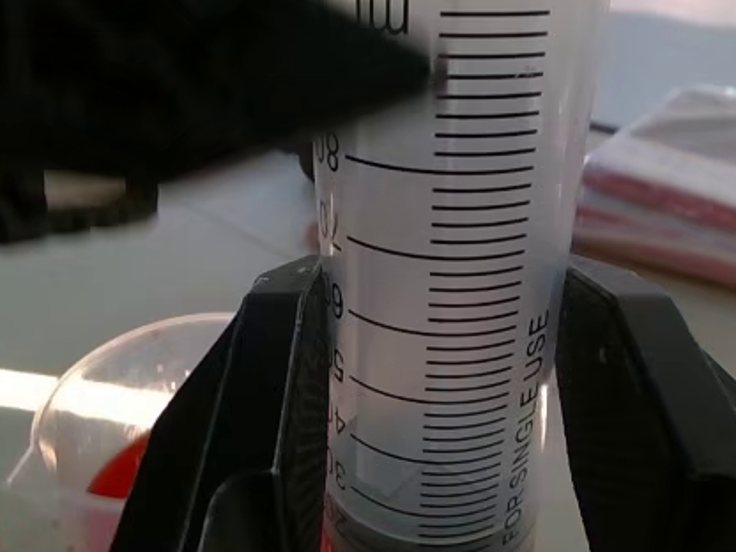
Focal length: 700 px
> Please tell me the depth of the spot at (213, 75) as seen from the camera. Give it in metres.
0.072
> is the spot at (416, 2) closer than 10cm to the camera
Yes
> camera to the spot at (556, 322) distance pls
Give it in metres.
0.092
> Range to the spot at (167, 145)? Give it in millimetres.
77
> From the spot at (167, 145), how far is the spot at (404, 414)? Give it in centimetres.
4.6
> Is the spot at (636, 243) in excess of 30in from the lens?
No
